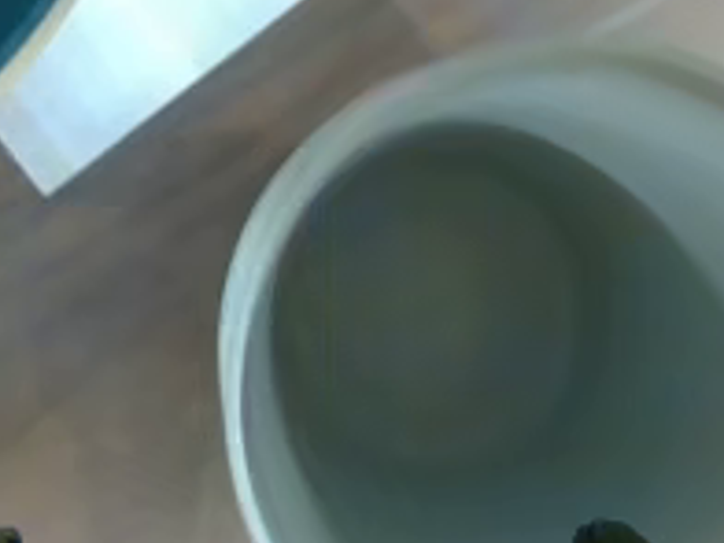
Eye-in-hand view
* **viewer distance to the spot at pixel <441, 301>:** 25.6 cm
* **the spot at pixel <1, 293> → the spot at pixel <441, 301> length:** 9.3 cm
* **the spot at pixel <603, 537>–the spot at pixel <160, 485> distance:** 18.3 cm
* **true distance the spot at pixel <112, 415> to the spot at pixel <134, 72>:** 7.4 cm
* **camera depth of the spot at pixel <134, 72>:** 25.2 cm
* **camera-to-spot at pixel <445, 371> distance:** 25.7 cm
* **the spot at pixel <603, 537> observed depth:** 9.2 cm
